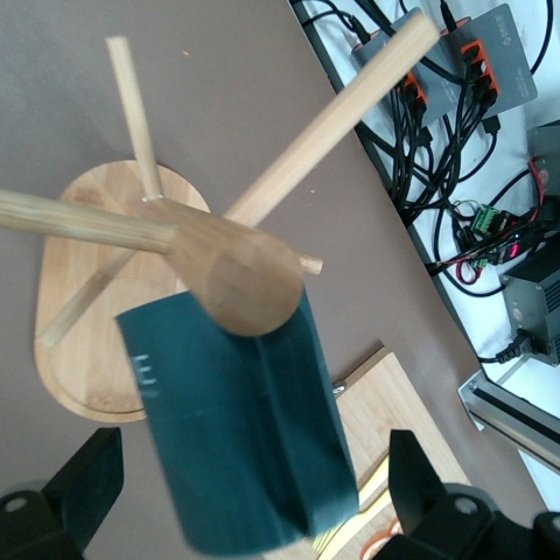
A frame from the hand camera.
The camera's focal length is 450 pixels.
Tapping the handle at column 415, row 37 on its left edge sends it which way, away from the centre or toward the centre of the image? Away from the centre
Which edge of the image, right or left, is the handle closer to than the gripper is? Right
